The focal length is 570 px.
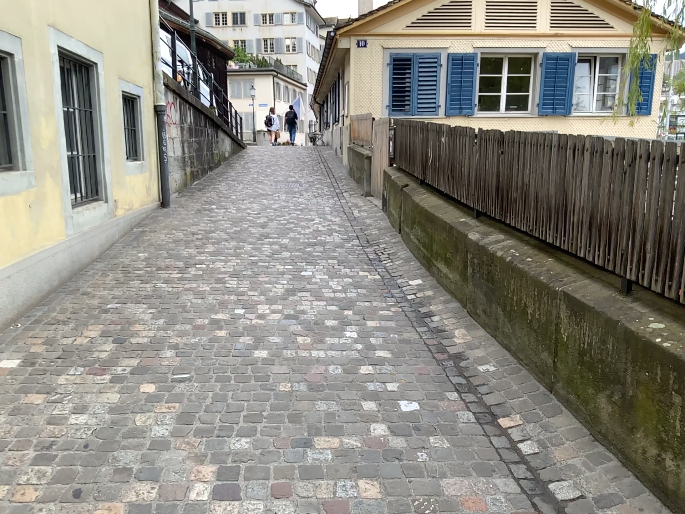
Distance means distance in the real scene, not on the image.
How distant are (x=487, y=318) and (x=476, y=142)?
4.34 feet

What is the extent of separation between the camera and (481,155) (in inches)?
161

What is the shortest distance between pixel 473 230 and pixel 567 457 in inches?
75.0

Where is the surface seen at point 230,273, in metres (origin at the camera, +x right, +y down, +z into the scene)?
(-0.93, 0.14, 4.97)

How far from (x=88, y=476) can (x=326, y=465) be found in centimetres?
92

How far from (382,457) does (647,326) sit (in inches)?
46.1

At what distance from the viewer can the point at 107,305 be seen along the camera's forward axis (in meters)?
4.08

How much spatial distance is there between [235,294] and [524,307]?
221 centimetres

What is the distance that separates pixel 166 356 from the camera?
10.7ft

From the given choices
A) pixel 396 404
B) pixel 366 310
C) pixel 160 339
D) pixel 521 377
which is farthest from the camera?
pixel 366 310

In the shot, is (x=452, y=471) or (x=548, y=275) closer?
(x=452, y=471)

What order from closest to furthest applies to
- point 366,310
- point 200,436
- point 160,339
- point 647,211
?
point 647,211, point 200,436, point 160,339, point 366,310

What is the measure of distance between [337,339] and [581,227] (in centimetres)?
158

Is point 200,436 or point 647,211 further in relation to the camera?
point 200,436

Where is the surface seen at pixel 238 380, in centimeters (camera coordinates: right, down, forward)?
(-52, 65, 299)

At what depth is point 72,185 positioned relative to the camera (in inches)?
182

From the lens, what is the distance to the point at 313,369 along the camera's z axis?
3.15 m

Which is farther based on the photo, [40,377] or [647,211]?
[40,377]

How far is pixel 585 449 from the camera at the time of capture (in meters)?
2.40

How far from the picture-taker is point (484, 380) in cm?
306

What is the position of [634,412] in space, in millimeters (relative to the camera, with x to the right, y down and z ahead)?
(1158, 603, 2211)

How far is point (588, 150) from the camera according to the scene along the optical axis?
267 centimetres

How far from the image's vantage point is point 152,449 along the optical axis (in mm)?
2373
